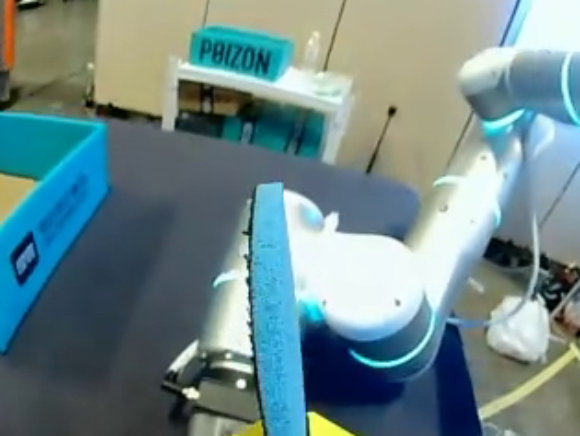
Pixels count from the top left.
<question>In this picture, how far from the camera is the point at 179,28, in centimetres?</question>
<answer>I'd estimate 208.2 cm.</answer>
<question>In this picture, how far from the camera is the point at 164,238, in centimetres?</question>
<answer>I'd estimate 60.6 cm.</answer>
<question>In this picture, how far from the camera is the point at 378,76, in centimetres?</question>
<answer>I'd estimate 191.0 cm.</answer>
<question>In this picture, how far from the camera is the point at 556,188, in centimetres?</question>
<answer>I'd estimate 196.1 cm.</answer>
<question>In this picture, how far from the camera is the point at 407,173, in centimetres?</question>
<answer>I'd estimate 212.0 cm.</answer>
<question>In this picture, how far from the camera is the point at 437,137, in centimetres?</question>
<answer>I'd estimate 196.1 cm.</answer>
